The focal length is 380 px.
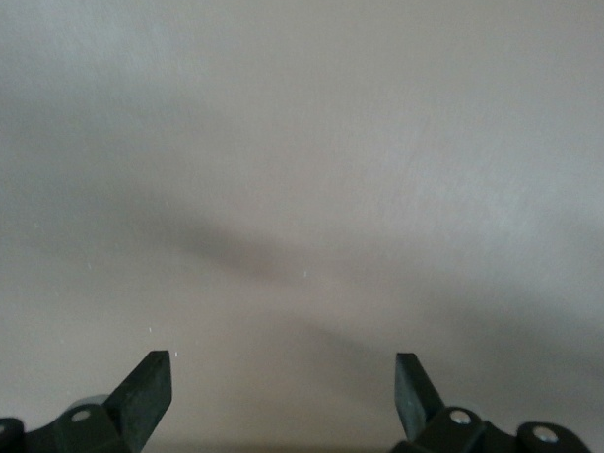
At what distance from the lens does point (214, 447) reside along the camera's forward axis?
0.287 m

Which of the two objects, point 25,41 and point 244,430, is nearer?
point 25,41

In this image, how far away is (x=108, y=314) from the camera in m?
0.263

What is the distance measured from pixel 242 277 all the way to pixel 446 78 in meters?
0.185

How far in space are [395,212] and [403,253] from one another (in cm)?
3.0

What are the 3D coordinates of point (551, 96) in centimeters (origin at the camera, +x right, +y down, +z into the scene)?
(16.1, -8.4, 24.3)

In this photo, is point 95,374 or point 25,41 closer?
point 25,41

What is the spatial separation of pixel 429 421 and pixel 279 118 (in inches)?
7.43

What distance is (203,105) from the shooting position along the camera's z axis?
238 millimetres

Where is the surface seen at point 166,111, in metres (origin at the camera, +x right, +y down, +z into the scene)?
(-0.085, -0.071, 0.238)

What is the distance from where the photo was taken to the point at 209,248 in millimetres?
257

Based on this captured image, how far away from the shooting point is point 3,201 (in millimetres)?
246

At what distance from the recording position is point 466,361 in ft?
0.920

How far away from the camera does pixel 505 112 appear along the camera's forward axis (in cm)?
24.4

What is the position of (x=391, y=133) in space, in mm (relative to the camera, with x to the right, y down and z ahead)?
(58, -60, 245)

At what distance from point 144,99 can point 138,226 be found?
0.263 feet

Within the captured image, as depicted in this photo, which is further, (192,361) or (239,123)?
(192,361)

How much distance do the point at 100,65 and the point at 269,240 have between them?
0.149m

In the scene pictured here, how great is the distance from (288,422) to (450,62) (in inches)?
10.86

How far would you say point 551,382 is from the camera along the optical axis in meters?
0.286

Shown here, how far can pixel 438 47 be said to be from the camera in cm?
23.5
